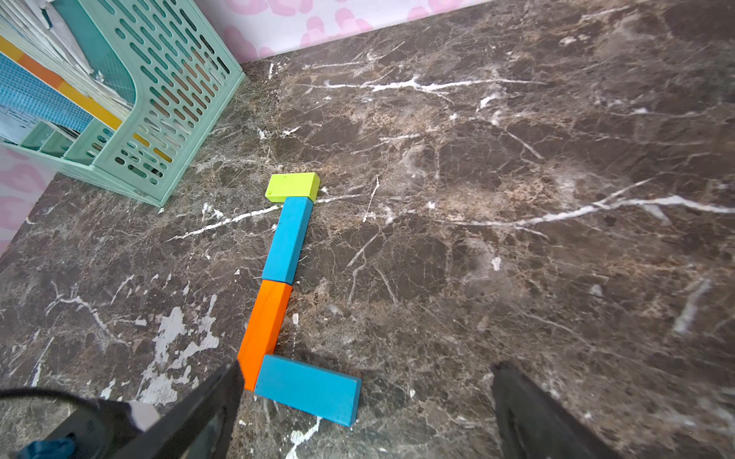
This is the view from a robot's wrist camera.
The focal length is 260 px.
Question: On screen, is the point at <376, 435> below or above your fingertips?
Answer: In the image, the point at <376, 435> is below the fingertips.

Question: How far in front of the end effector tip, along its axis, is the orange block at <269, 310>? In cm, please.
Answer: Close to 12.6 centimeters.

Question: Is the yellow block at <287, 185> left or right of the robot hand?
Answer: It's left for the yellow block at <287, 185>.

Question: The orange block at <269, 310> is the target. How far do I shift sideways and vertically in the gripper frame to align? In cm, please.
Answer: To center the orange block at <269, 310> on the tool axis, the gripper moves 9.4 centimeters to the left and 8.7 centimeters down.

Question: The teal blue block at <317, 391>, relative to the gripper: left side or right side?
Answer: For the teal blue block at <317, 391>, it's left.

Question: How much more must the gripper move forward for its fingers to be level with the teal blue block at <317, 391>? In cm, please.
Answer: 6.8 centimeters more.

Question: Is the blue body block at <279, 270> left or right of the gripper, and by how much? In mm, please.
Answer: Should be 88 millimeters to the left.

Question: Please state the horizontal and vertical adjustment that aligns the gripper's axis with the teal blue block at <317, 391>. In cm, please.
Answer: Move 3.9 centimeters to the left and 11.2 centimeters down.

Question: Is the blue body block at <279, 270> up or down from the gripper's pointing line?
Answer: For pointing at the blue body block at <279, 270>, the required vertical shift in the gripper frame is down.

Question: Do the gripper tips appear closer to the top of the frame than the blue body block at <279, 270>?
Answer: No.

